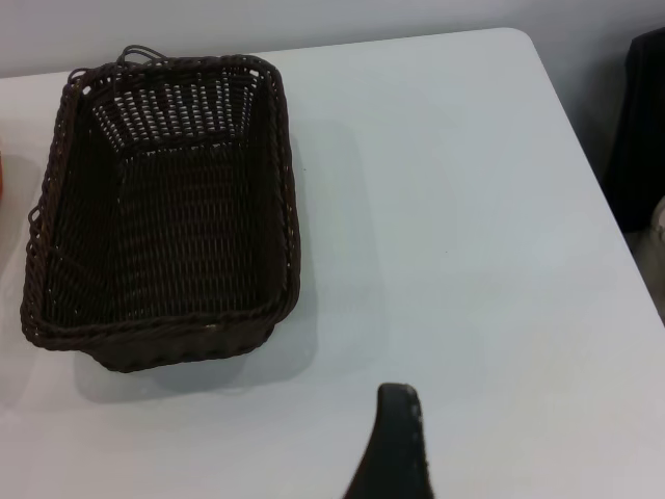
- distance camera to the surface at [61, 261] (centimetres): 48.0
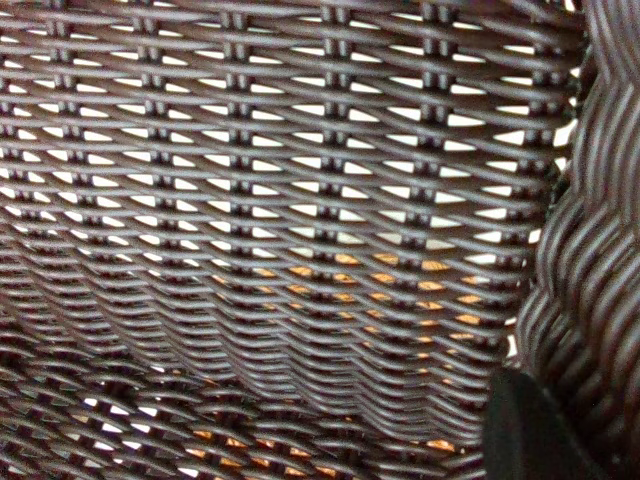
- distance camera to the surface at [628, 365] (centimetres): 11.4
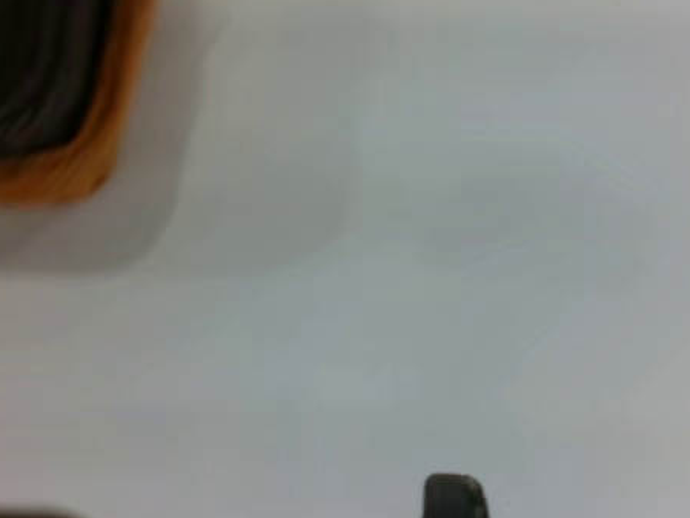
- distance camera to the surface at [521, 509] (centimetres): 42.7
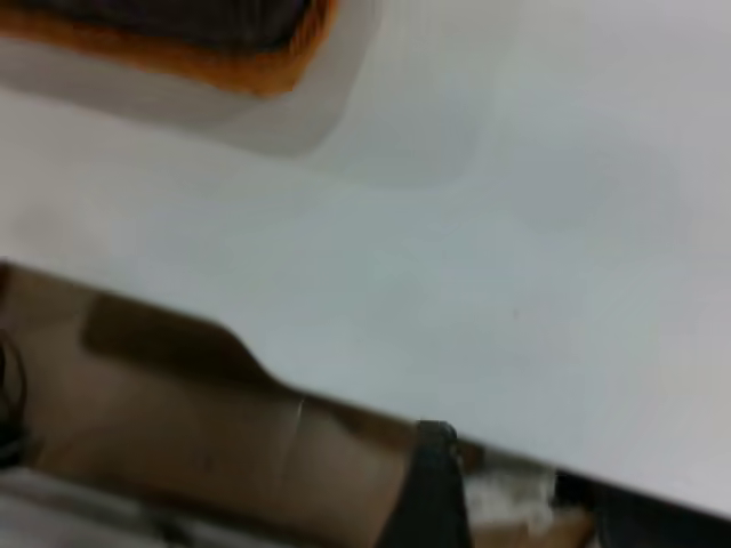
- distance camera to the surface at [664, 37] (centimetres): 45.4
